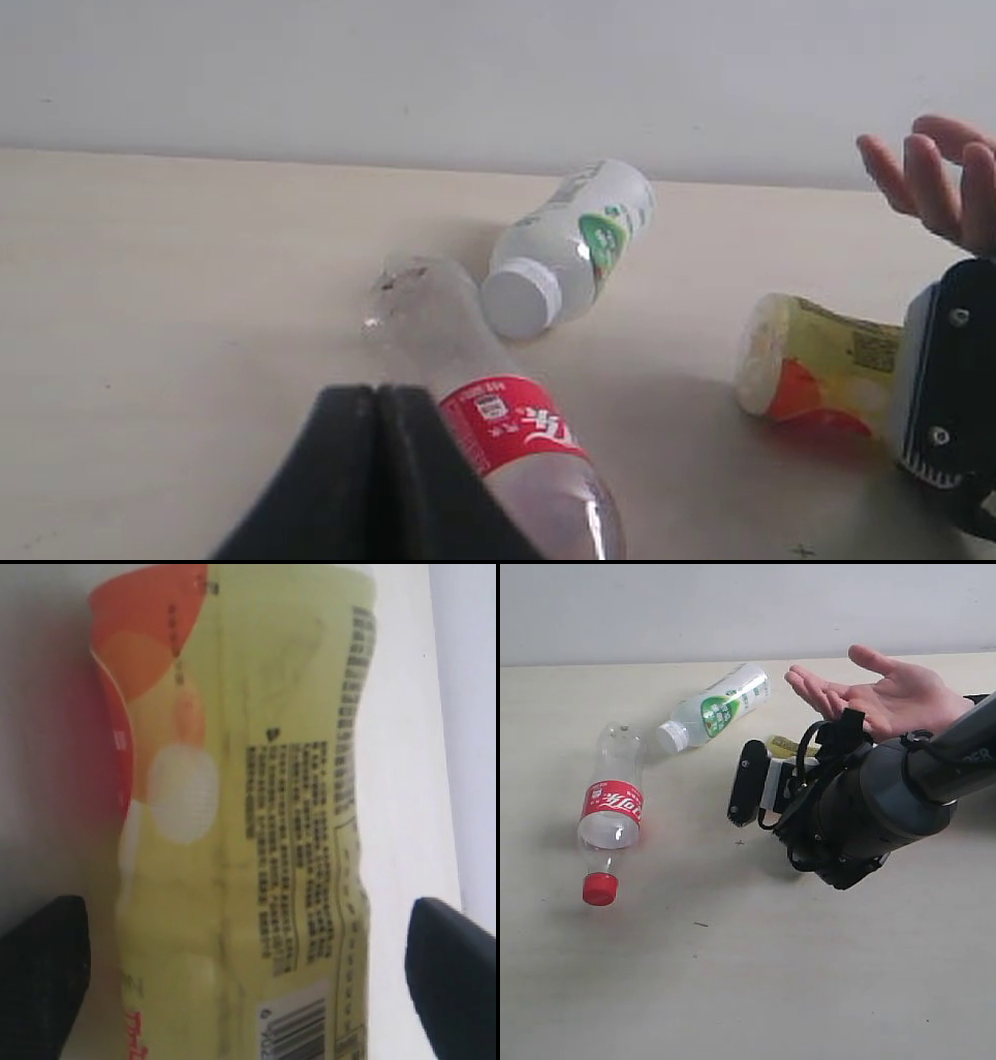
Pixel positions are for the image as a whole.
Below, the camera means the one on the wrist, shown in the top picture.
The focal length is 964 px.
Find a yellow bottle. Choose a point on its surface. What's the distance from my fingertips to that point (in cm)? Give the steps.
Where the fingertips would meet: at (386, 458), depth ≈ 12.0 cm
Yellow bottle: at (822, 360), depth ≈ 46.5 cm
Forward = object depth - fingertip depth = 46.5 - 12.0 = 34.5 cm
Right of the fingertips ≈ 21.2 cm
Down from the fingertips ≈ 4.5 cm
Distance = √(forward² + right² + down²) = √(34.5² + 21.2² + 4.5²) = 40.7 cm
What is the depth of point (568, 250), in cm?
53.2
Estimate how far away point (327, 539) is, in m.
0.081
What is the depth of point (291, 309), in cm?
53.8
